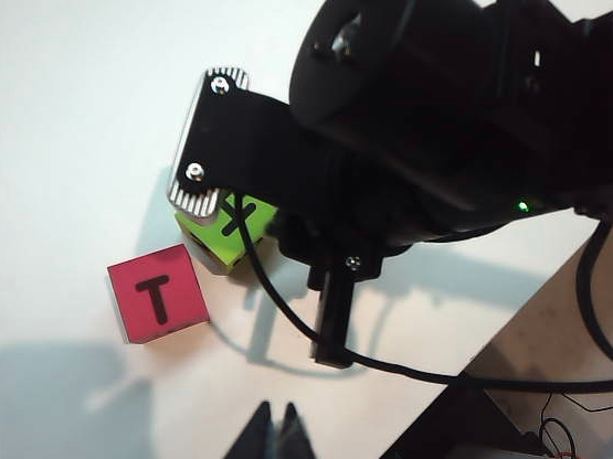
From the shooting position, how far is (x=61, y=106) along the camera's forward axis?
0.404m

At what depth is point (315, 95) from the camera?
15.5cm

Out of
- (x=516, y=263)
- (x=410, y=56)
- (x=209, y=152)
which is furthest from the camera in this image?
(x=516, y=263)

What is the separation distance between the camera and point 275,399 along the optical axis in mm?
373

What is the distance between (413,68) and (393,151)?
0.028 m

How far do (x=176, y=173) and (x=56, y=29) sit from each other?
28.0cm

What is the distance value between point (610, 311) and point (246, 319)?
117.2 centimetres

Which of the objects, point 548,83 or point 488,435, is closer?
point 548,83

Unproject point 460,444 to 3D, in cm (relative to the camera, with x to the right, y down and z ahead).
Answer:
(30.1, 42.0, 98.2)

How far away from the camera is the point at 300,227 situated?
0.263m

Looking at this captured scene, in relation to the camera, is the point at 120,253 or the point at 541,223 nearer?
the point at 120,253

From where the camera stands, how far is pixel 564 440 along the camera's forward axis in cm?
107.1

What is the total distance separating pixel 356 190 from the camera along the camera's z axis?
23.5 cm

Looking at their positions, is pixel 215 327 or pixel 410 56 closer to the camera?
pixel 410 56

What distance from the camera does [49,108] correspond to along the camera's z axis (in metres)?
0.403

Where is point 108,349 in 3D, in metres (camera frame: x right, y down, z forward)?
(-0.141, 0.086, 0.367)

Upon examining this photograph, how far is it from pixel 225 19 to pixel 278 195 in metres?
0.275

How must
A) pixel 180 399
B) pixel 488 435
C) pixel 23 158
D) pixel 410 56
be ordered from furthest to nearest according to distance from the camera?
pixel 488 435 → pixel 23 158 → pixel 180 399 → pixel 410 56

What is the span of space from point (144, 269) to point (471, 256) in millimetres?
260

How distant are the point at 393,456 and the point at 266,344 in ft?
2.257

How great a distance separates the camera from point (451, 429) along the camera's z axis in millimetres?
988

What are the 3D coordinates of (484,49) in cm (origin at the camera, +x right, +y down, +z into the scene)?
(4.9, -5.0, 13.6)

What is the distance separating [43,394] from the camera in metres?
0.355
